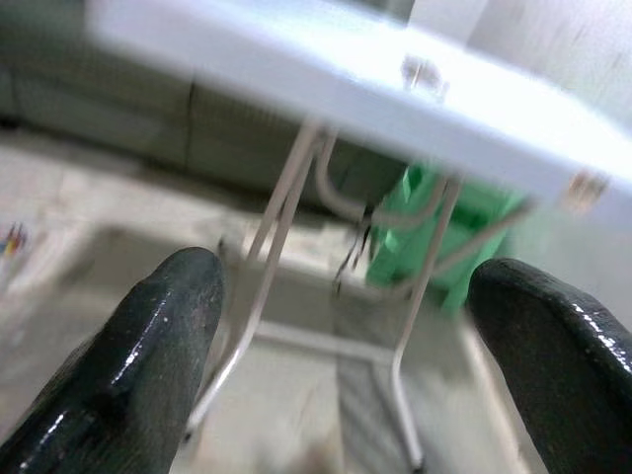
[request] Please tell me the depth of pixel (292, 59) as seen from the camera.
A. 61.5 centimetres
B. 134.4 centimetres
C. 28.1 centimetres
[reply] C
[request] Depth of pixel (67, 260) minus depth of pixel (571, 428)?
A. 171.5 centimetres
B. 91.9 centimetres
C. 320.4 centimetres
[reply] B
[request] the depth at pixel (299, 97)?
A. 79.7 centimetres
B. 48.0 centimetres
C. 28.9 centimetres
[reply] C
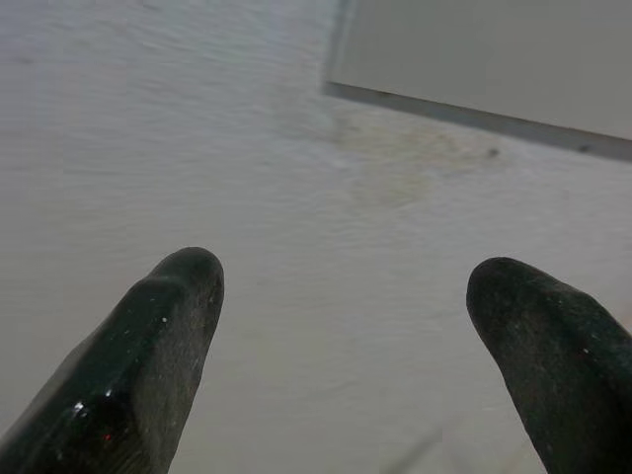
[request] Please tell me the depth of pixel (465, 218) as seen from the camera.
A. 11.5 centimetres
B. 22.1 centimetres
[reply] B
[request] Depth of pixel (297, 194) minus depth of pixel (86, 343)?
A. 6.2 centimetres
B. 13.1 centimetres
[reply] B
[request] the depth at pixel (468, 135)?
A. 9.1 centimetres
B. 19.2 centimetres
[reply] B
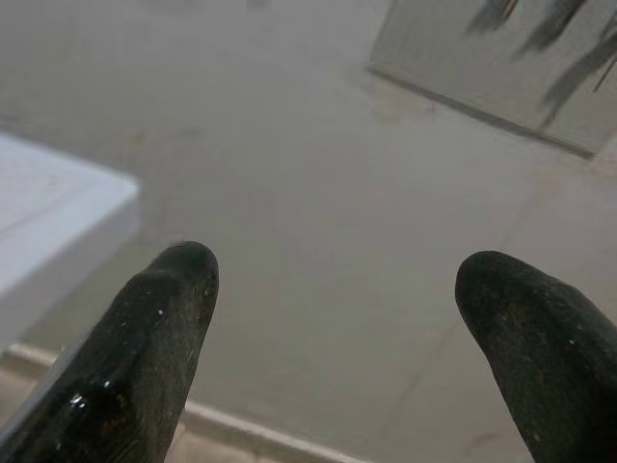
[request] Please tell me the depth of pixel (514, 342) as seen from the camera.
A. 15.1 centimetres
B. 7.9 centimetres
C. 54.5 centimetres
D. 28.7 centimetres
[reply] B
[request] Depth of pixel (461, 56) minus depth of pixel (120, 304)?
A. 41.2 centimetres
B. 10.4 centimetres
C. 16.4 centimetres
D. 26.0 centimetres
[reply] A
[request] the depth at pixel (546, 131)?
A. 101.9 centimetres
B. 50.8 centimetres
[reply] B
